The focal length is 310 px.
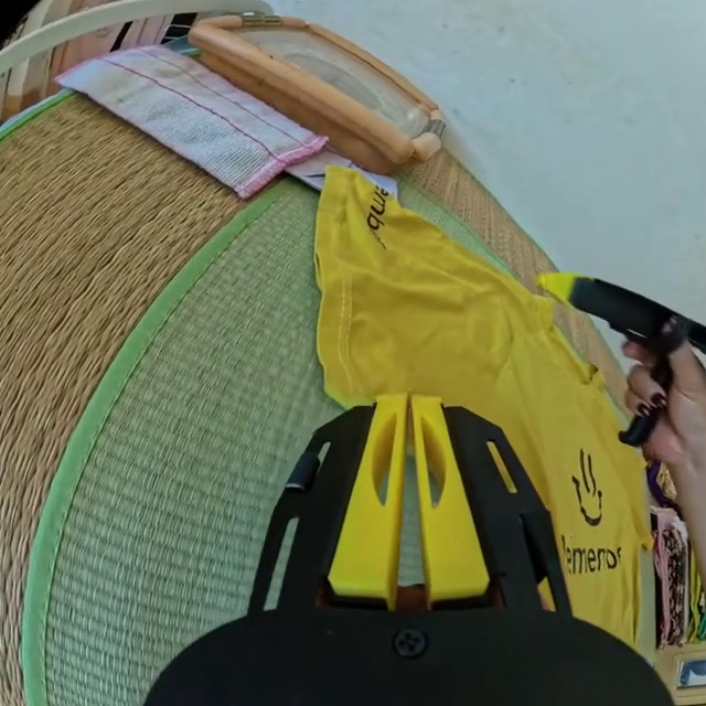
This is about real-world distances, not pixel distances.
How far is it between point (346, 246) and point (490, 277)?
308 mm

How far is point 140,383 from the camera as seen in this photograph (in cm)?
19.2

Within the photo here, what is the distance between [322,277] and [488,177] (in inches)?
30.70

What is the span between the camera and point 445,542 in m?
0.061

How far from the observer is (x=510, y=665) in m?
0.030

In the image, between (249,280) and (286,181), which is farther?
(286,181)

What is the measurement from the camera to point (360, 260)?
14.23 inches

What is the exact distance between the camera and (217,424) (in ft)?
0.682

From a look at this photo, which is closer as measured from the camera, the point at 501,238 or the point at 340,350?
the point at 340,350

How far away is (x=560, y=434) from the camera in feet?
1.518

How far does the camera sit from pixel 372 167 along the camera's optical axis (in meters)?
0.476

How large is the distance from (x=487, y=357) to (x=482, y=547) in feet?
1.299

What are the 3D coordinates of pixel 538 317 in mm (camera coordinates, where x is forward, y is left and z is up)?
(593, -393, 91)

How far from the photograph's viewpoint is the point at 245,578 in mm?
163

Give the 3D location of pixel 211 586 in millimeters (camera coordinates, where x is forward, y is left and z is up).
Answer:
(151, 97, -138)

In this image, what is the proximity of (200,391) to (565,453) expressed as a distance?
0.562 meters

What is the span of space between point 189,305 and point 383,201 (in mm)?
287

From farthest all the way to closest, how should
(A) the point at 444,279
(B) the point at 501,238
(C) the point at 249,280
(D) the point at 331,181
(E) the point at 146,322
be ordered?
(B) the point at 501,238
(A) the point at 444,279
(D) the point at 331,181
(C) the point at 249,280
(E) the point at 146,322

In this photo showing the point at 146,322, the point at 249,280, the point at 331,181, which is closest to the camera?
the point at 146,322

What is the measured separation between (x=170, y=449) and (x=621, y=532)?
930mm

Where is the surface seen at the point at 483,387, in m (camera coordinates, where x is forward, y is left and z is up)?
(0.383, -0.171, -0.042)

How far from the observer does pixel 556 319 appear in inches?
28.57
